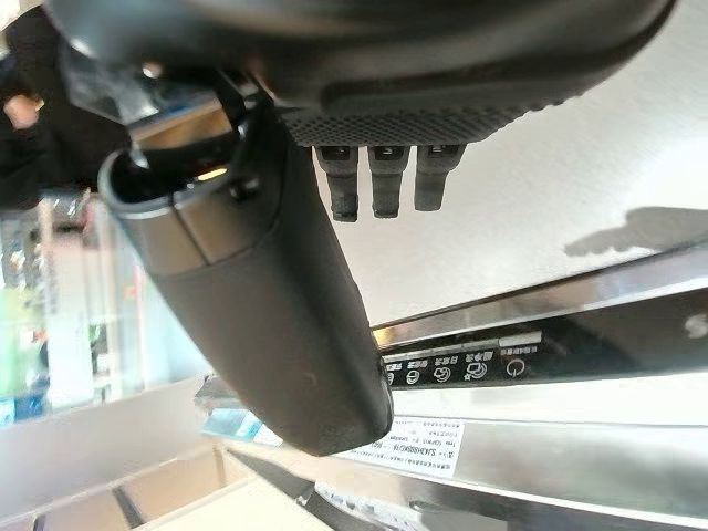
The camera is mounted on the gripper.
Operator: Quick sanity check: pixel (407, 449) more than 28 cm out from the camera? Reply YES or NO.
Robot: NO
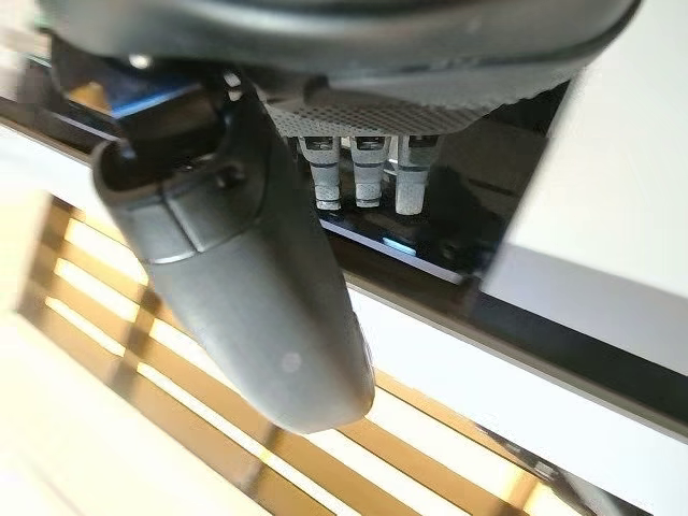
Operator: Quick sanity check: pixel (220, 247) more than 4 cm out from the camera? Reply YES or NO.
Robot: YES
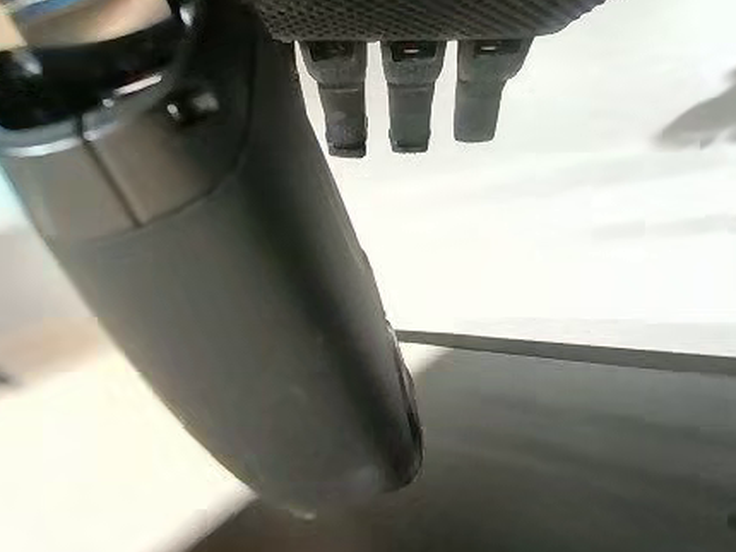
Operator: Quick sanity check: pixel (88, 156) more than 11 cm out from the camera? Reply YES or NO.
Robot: NO
